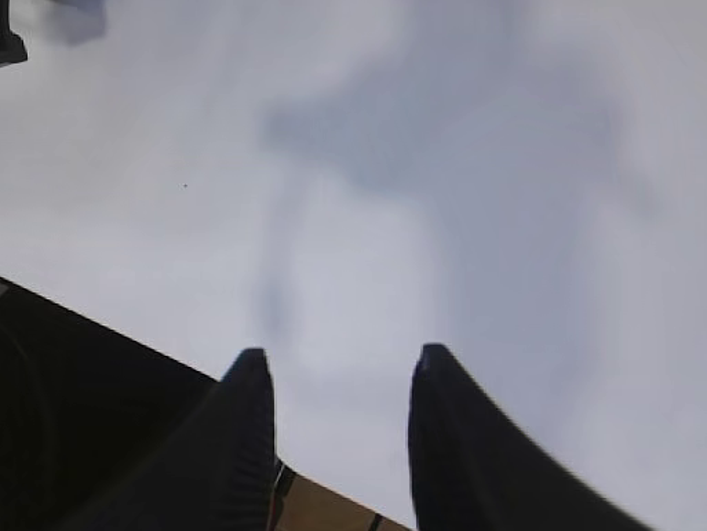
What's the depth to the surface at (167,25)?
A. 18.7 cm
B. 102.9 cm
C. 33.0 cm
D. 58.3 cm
C. 33.0 cm
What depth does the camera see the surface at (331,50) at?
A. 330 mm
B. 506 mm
A. 330 mm
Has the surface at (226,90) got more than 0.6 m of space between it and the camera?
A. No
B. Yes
A. No
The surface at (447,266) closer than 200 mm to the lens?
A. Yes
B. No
B. No
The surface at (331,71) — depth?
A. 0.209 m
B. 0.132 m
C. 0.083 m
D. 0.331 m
D. 0.331 m
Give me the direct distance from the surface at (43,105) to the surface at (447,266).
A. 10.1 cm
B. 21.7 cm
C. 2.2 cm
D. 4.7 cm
B. 21.7 cm
